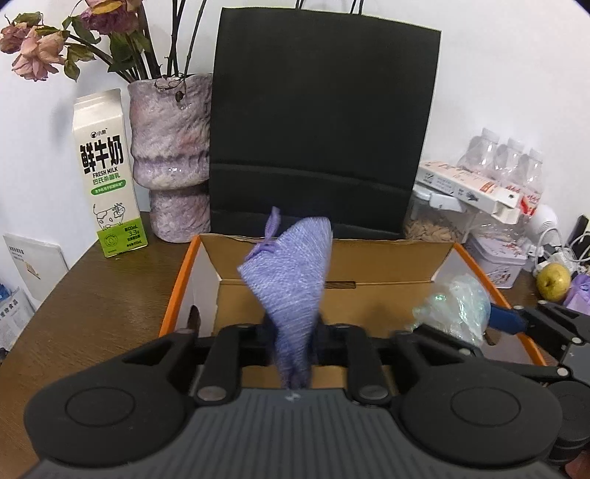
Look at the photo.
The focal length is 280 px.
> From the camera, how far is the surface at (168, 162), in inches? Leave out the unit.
12.2
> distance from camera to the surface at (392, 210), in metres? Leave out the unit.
0.331
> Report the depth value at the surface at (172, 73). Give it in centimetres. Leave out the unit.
25.9
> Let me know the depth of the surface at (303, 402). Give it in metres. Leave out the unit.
0.056
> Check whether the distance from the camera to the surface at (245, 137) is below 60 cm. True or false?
True
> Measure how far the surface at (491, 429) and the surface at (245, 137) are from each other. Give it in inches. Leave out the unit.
12.9
